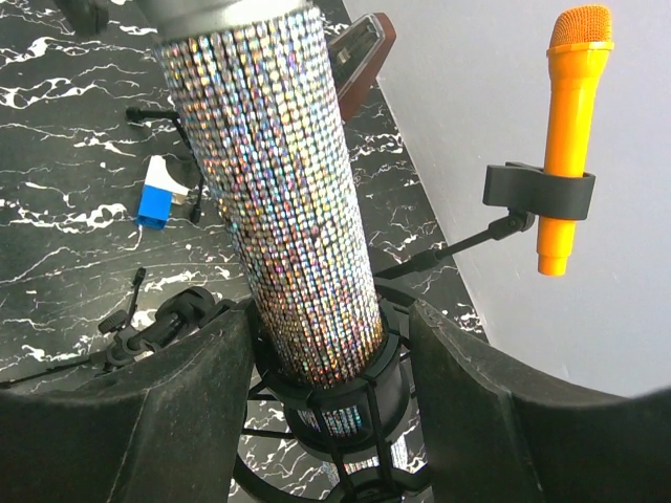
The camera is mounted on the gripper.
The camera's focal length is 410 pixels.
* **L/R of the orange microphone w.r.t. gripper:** Right
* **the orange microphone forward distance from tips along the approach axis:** 10.4 inches
